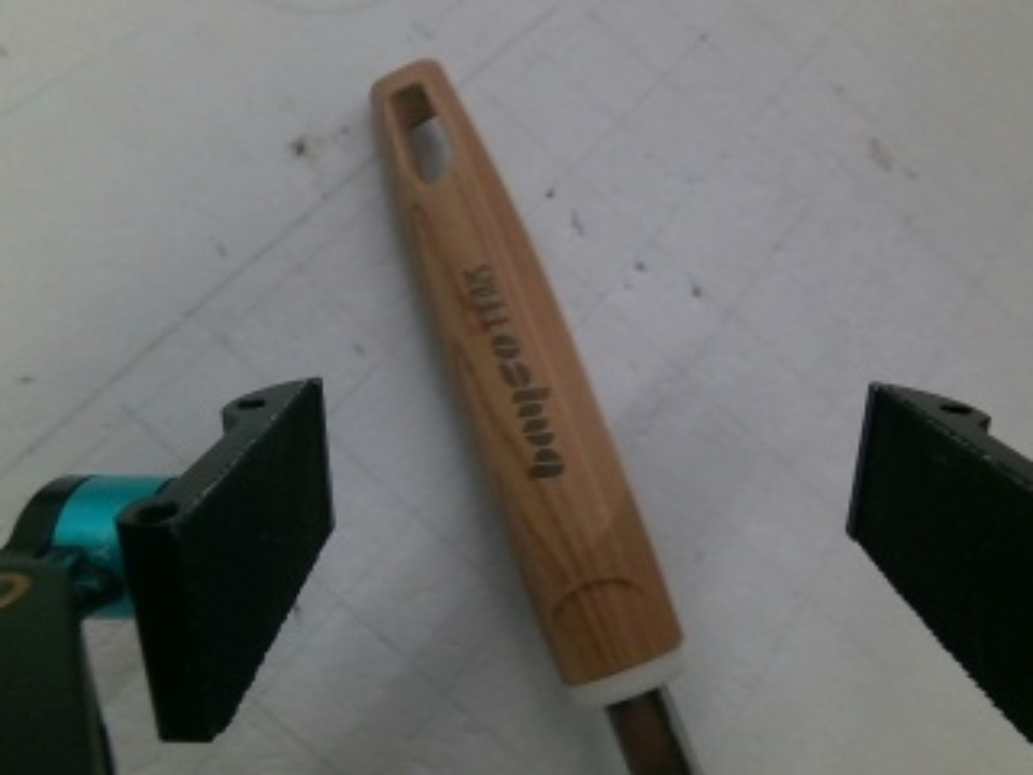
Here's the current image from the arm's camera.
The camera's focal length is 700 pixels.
the wooden handle how wide
about 0.021 m
What's the distance to the wooden handle from the camera position?
about 0.115 m
Please tell me how long the wooden handle is.
about 0.118 m
